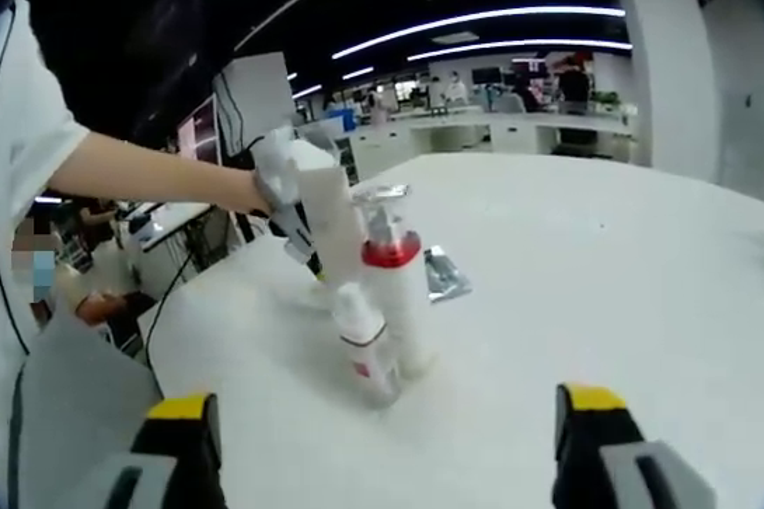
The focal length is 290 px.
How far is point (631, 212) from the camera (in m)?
0.429
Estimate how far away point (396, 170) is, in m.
1.008
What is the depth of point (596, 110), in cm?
260.5
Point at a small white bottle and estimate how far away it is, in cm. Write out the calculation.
Location: (366, 340)
Edge pixels: (347, 351), (389, 336)
Apparent size = sqrt((389 - 347)**2 + (351 - 336)**2) = 45 px
True size ~ 3.2 cm
Depth = focal length * true size / apparent size = 290 * 3.2 / 45 = 20.6 cm
